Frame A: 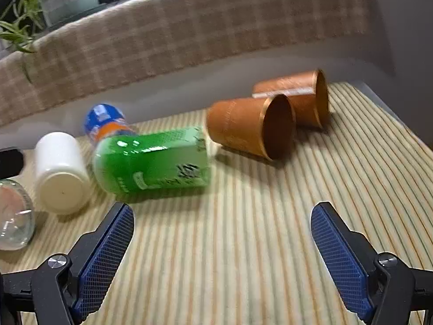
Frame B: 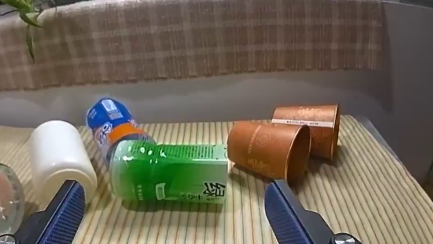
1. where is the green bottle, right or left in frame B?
left
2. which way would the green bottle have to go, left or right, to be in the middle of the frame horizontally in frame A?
right
